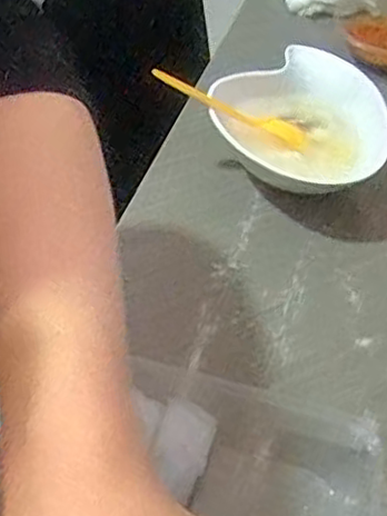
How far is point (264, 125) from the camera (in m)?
0.461
